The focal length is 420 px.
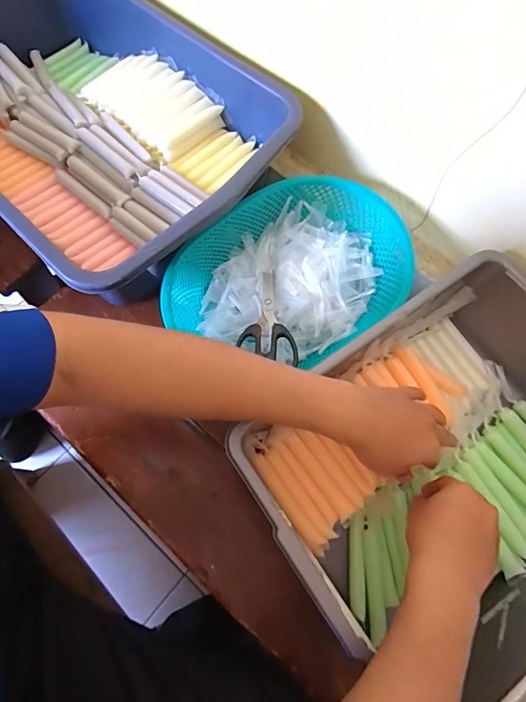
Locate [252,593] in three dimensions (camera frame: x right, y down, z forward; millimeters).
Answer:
(-15, 256, 459)

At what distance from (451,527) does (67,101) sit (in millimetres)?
684

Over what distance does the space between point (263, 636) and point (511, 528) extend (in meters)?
0.29

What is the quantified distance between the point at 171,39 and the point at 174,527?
64.7 centimetres

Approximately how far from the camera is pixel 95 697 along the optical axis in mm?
370

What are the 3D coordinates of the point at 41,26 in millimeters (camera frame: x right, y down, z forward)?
(-339, -499, 585)

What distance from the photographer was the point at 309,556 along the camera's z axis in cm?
36.5

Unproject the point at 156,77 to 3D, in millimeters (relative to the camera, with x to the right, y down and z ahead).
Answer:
(-155, -392, 566)

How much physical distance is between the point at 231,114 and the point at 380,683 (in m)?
0.64

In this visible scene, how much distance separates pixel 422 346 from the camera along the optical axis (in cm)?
57.0

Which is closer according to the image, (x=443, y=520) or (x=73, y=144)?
(x=443, y=520)

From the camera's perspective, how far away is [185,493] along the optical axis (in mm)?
489

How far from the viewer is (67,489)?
735mm

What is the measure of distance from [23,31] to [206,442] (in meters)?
0.66

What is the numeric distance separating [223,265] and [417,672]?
428 millimetres

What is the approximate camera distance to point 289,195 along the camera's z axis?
0.54 metres

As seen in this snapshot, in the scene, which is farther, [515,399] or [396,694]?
[515,399]

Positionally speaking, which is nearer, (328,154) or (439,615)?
(439,615)

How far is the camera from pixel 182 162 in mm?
558

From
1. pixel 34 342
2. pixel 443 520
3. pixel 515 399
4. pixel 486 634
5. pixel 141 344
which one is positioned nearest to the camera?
pixel 34 342

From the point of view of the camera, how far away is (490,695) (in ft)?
1.19

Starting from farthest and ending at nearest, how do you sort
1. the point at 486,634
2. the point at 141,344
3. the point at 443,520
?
the point at 486,634
the point at 443,520
the point at 141,344

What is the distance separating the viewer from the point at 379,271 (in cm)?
54.3
